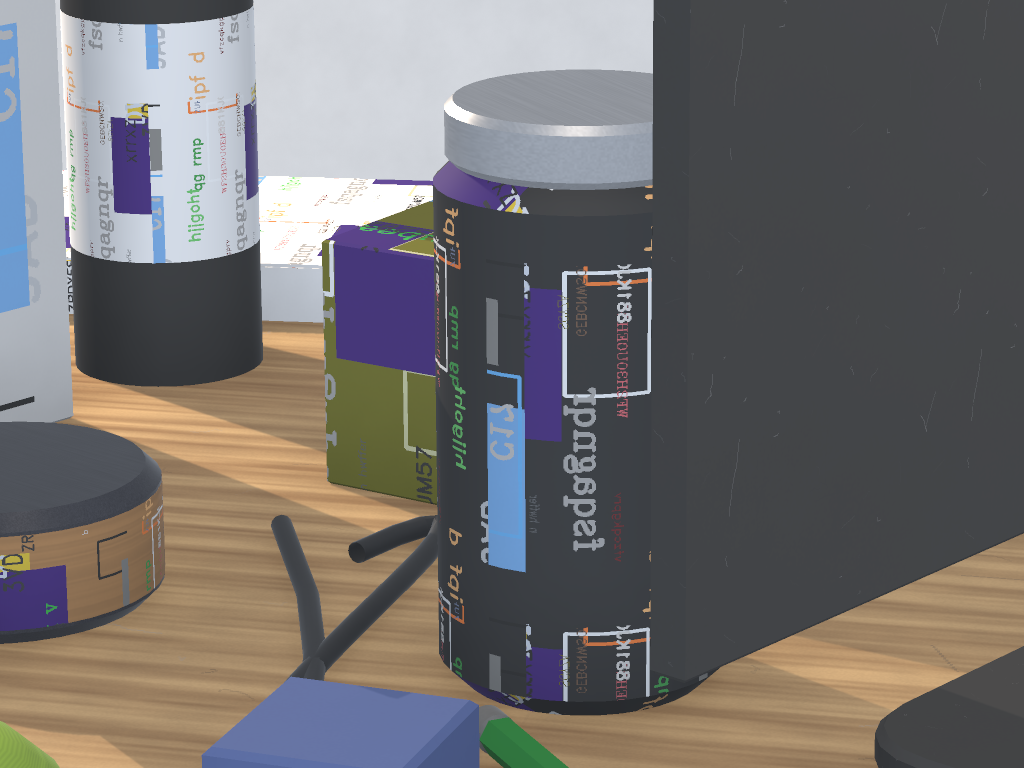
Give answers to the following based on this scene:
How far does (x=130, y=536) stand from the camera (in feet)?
3.040

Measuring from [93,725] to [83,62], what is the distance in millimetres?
305

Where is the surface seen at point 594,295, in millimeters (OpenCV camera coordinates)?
(19, -20, 833)

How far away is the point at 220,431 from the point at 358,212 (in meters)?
0.194

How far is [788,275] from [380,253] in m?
0.383

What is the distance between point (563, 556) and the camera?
852 millimetres

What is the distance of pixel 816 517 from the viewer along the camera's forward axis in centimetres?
65.6

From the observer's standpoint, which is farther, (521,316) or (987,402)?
(521,316)

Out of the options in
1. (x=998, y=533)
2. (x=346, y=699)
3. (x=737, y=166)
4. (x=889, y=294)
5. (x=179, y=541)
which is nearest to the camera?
(x=737, y=166)

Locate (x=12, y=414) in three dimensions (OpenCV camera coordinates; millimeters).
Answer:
(-149, 9, 1082)

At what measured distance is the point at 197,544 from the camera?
990 millimetres

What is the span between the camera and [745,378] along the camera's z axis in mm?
631

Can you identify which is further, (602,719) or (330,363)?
(330,363)

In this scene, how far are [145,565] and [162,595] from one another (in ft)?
0.061

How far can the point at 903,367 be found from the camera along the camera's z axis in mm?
667

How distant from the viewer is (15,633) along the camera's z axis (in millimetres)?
914

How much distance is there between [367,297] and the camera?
1014mm
